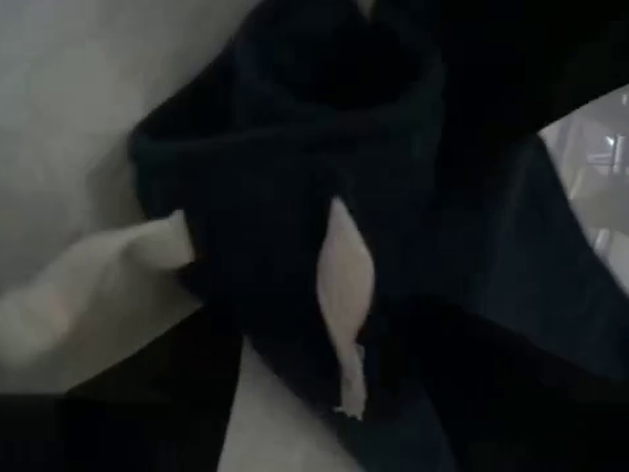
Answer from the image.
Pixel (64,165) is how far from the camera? 9.6 cm.
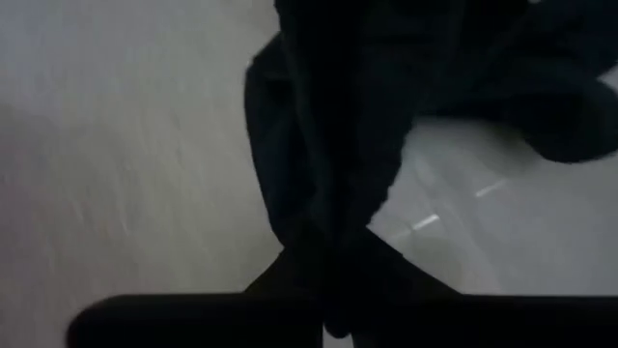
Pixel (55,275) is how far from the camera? 17.5 cm.
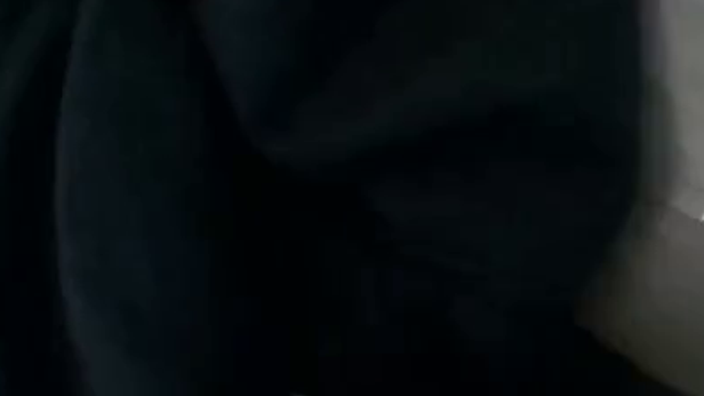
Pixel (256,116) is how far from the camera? 11.8 cm.
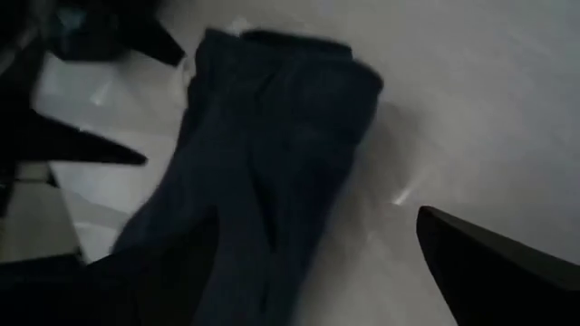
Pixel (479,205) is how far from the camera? 12.7 cm.
